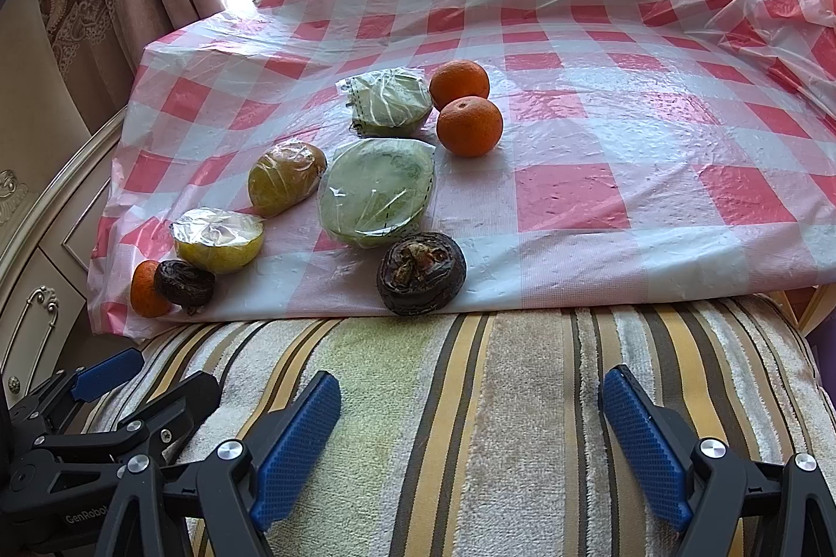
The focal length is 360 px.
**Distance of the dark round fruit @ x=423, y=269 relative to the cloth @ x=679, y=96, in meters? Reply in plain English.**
From the cloth @ x=679, y=96 to the dark round fruit @ x=423, y=269 it is 0.271 m.

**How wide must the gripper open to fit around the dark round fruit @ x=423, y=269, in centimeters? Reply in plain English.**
The breadth of the dark round fruit @ x=423, y=269 is about 3.8 cm.

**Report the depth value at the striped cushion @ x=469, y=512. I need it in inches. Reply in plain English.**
Along the camera's viewing axis, the striped cushion @ x=469, y=512 is 3.1 in out.

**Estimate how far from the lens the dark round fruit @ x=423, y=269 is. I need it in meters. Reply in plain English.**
The range from the camera to the dark round fruit @ x=423, y=269 is 0.146 m.

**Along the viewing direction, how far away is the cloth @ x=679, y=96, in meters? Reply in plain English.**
In this image, the depth of the cloth @ x=679, y=96 is roughly 0.249 m.

